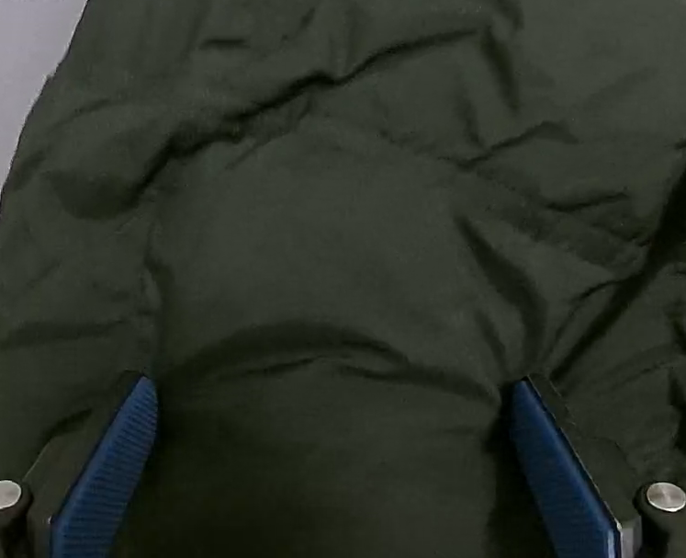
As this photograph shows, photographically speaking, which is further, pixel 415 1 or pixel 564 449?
pixel 415 1

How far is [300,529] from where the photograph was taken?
0.324 ft

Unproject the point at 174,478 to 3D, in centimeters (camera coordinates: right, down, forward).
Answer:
(-3.4, 4.1, 10.7)

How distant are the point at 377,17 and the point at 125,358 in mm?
98

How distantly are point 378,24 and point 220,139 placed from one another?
46mm

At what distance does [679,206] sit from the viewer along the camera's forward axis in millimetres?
114

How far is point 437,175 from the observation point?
0.119 metres

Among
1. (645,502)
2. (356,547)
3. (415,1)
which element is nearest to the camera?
(645,502)

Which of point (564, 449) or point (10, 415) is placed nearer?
point (564, 449)

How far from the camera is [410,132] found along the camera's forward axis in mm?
121

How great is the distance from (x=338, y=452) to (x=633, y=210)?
0.081 m

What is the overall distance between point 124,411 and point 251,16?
9.8 centimetres

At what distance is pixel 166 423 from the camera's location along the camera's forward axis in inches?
4.41

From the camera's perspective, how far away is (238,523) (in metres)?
0.101

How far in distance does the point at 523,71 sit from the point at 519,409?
0.073 metres

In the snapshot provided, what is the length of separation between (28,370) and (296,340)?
6.6 centimetres

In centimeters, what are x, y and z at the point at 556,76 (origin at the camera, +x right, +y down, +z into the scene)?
(4.8, -4.5, 11.5)

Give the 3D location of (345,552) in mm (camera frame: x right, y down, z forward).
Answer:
(1, 51, 96)

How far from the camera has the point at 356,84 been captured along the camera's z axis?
0.125 m

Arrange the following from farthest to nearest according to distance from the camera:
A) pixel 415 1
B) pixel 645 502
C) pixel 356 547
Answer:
pixel 415 1
pixel 356 547
pixel 645 502

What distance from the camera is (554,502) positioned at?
0.085m

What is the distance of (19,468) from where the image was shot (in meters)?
0.112

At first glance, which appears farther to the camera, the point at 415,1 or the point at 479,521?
the point at 415,1
